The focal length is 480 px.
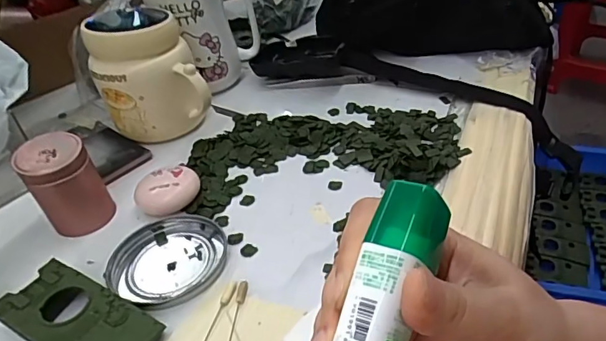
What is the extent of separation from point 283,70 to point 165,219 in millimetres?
221

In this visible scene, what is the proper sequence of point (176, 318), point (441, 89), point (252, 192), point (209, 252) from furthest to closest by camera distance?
1. point (441, 89)
2. point (252, 192)
3. point (209, 252)
4. point (176, 318)

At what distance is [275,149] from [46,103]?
0.277 m

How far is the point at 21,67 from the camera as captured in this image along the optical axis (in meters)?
0.463

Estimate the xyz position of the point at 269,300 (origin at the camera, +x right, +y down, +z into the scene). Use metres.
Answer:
(-0.021, 0.087, 0.334)

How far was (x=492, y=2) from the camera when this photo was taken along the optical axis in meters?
0.536

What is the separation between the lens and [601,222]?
0.794 metres

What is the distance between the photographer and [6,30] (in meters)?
0.574

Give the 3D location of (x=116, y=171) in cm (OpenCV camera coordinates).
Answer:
(-15.8, 0.1, 45.8)

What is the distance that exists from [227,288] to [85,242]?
0.435ft

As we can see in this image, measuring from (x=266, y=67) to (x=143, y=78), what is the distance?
14.0 centimetres

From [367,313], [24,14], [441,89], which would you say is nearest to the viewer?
[367,313]

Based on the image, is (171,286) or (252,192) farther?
(252,192)

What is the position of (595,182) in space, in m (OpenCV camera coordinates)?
(0.569, 0.025, 0.863)

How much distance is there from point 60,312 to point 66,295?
0.011 metres

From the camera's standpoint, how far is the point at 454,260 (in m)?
0.208

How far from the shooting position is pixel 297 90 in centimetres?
54.5

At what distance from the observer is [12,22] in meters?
0.570

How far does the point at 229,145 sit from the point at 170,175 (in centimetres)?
7.0

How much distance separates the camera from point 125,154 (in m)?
0.475

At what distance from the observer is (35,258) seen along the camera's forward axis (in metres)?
0.385

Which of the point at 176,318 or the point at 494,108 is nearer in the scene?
the point at 176,318

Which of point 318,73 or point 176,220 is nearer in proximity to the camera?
point 176,220
